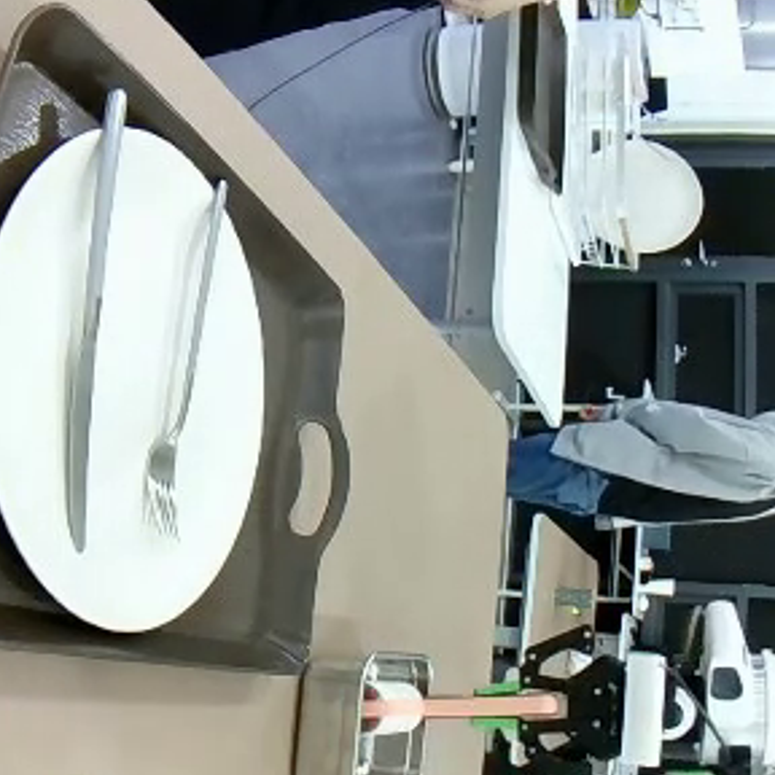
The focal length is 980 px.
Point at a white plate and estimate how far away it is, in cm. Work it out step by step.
Pixel: (135, 582)
Edges: (119, 160), (119, 631)
Apparent size = 631 − 160 = 471 px
Real size ≈ 23.7 cm
Distance from the camera = focal length × real size ÷ apparent size = 980 × 23.7 ÷ 471 = 49.3 cm
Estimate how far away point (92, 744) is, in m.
0.493
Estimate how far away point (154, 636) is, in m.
0.540
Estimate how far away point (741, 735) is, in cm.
67.3
